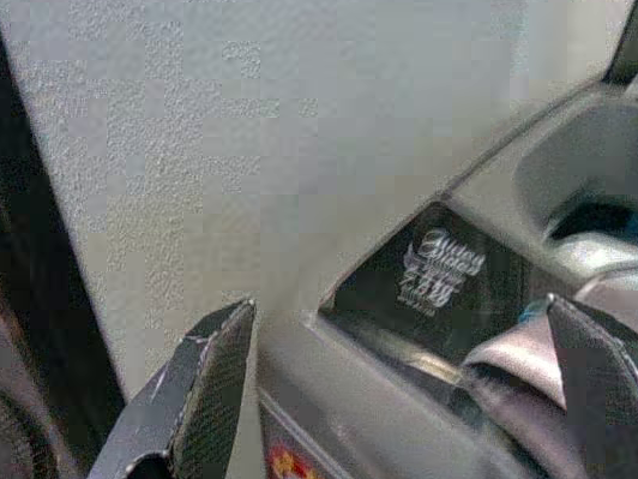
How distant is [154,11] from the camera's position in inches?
10.77

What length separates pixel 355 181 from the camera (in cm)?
46.2

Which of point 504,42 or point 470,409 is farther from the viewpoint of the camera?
point 504,42

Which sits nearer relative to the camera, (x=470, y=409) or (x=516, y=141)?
(x=470, y=409)

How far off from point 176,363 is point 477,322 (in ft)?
0.477

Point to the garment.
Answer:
[518, 354]

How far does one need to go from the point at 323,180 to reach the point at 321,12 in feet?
0.437

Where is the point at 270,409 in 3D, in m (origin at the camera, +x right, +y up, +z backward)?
(-0.022, -0.078, -0.222)

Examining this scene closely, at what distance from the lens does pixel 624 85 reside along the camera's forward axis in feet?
1.271

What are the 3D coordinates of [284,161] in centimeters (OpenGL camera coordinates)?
(-2.6, 6.1, -38.6)

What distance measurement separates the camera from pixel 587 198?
0.389 meters

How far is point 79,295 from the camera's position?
0.996 ft

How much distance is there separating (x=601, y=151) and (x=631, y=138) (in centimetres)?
2.4

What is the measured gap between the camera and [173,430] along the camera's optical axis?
7.0 cm

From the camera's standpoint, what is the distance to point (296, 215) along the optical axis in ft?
1.364

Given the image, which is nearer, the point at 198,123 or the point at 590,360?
the point at 590,360

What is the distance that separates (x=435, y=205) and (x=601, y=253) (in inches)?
8.52

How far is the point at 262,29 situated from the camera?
329 millimetres
